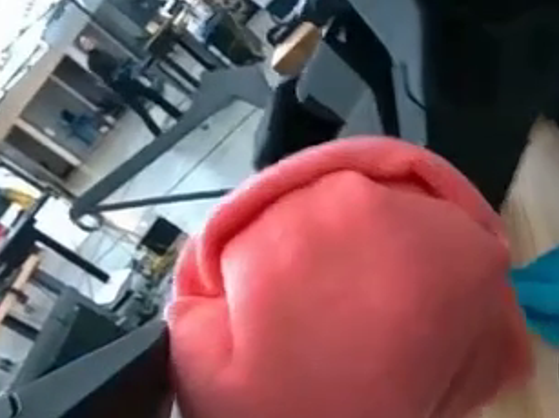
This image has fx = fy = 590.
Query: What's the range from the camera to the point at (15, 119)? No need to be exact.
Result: The distance between the lens and the point at (15, 119) is 4987 millimeters.
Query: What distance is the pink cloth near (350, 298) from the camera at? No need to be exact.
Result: The distance from the camera to the pink cloth near (350, 298) comes out to 92 millimeters.
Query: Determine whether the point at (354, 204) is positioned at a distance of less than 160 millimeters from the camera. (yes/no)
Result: Yes
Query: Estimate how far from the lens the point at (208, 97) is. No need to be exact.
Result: The camera sees the point at (208, 97) at a depth of 737 millimeters.
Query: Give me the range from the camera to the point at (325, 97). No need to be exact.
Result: Relative to the camera, the point at (325, 97) sits at a depth of 178 millimeters.
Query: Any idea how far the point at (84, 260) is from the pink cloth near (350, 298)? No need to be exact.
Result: The actual distance between the point at (84, 260) and the pink cloth near (350, 298) is close to 4412 millimeters.
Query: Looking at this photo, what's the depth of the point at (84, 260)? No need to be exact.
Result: The point at (84, 260) has a depth from the camera of 4267 millimeters.
